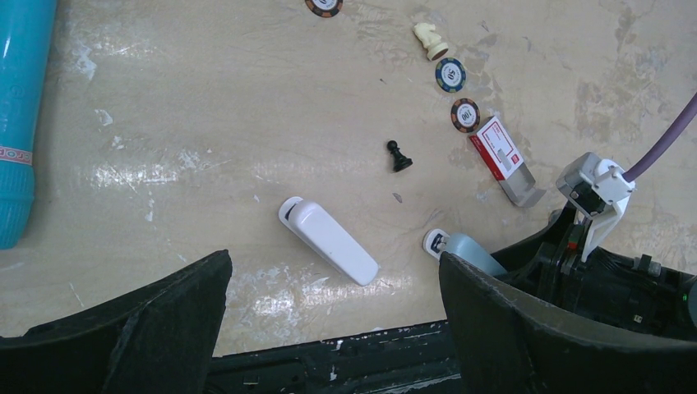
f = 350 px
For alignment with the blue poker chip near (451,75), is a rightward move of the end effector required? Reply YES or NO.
YES.

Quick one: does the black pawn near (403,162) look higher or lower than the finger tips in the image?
In the image, the black pawn near (403,162) appears higher than the finger tips.

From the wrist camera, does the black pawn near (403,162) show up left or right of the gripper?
The answer is right.

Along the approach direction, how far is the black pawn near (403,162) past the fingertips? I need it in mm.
Around 189mm to go.

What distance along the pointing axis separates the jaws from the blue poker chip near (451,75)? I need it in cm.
The blue poker chip near (451,75): 29.1cm.

